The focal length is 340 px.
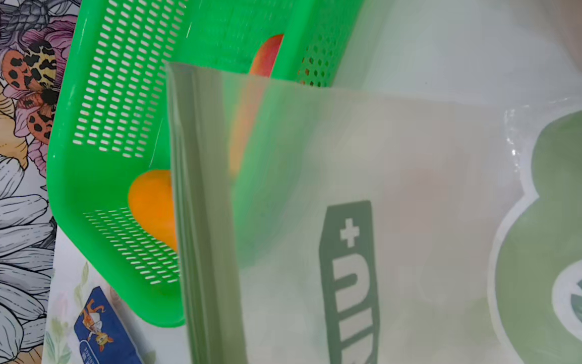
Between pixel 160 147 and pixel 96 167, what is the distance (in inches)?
2.59

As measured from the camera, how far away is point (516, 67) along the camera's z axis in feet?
0.69

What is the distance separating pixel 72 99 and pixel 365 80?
27.3 centimetres

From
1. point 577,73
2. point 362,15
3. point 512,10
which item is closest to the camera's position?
point 577,73

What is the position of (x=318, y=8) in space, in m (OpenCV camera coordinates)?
(0.016, -0.093, 0.206)

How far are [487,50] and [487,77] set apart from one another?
1.6 cm

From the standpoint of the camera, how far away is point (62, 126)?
33.1cm

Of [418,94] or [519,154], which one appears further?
[418,94]

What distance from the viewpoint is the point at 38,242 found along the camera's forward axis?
21.18 inches

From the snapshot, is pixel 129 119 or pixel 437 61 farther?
pixel 129 119

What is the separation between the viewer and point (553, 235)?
7.39 inches

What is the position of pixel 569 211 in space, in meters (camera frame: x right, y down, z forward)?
(0.154, 0.016, 0.185)

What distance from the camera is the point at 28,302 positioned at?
0.53 meters

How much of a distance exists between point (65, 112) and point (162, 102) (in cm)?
9.2

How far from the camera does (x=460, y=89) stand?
0.23 meters

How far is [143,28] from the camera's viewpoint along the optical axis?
1.166ft

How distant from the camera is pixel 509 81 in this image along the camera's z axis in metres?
0.21
